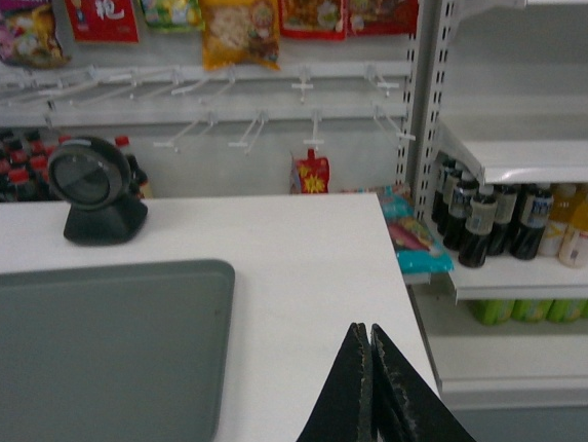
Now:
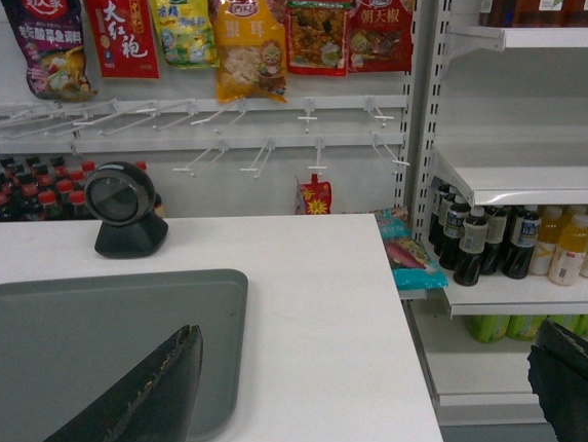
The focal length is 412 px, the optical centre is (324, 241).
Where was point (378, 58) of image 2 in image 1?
[380, 19]
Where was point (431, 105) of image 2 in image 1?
[437, 73]
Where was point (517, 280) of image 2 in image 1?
[525, 261]
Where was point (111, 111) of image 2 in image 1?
[87, 80]
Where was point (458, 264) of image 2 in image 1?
[463, 245]
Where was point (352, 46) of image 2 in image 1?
[352, 6]
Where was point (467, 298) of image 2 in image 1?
[473, 281]
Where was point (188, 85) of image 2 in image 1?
[171, 51]
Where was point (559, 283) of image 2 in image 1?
[570, 265]
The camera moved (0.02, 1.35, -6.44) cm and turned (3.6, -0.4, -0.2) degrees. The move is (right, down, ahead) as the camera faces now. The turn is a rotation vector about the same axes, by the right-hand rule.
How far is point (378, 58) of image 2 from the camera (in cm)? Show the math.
Match in image 1: (380, 19)
Lens distortion: small
With the camera's turn undone = (380, 19) rotated by (-3.6, 0.4, 0.2) degrees = (382, 51)
Shift in y = 51 − 58 = -7 px, too small to triangulate
Depth by eye ≈ 97.4 cm
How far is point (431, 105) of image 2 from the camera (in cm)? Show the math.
Match in image 1: (437, 73)
Lens distortion: small
With the camera's turn undone = (437, 73) rotated by (-3.6, 0.4, 0.2) degrees = (438, 103)
Shift in x = 438 − 431 = 7 px, too small to triangulate
Depth by eye ≈ 107.9 cm
